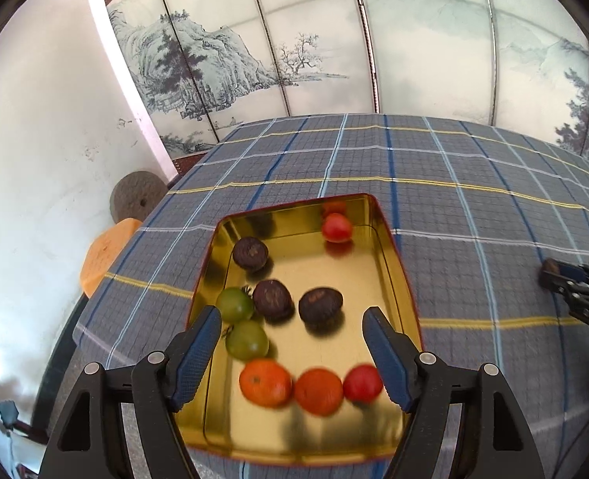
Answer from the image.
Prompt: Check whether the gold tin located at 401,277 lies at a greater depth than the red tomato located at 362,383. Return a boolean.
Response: True

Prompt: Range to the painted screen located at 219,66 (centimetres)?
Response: Roughly 97.6 cm.

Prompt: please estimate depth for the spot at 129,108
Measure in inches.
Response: Roughly 47.3 in.

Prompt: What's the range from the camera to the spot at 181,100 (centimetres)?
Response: Roughly 116.3 cm.

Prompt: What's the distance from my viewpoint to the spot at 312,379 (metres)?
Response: Roughly 0.147 m.

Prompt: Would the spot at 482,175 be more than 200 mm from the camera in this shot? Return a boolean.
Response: True

